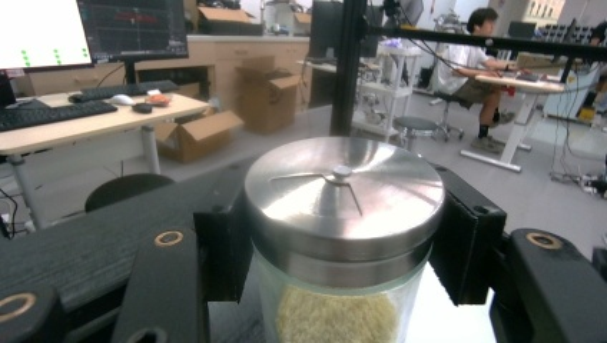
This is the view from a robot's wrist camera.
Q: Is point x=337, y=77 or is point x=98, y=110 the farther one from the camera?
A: Point x=337, y=77.
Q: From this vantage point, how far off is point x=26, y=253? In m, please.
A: 0.22 m.
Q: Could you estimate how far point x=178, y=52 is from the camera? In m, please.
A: 1.66 m.
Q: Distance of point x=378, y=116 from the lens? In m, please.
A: 2.86 m.
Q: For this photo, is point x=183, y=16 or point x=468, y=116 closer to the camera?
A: Point x=183, y=16.
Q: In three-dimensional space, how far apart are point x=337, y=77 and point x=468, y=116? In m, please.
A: 3.20 m.
